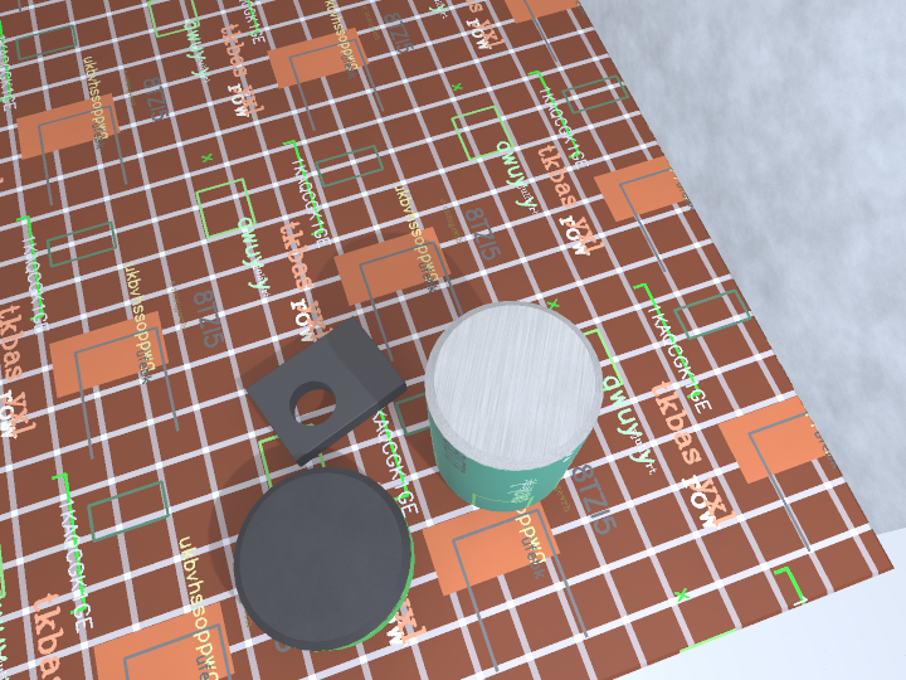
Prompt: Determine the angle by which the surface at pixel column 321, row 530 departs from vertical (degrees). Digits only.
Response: 90

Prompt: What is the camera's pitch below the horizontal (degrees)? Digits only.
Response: 68

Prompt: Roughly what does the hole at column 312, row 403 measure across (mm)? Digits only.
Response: 25

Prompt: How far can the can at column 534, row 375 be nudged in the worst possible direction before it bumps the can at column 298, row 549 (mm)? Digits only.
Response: 28

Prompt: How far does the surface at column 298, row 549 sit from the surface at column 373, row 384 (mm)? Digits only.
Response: 96

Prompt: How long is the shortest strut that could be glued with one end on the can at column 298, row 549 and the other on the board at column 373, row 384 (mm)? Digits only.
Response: 11

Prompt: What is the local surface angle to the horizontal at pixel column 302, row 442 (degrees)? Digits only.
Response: 0

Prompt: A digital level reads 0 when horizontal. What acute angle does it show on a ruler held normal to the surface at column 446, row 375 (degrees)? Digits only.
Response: 90

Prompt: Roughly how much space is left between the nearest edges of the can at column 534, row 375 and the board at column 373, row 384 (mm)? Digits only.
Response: 24

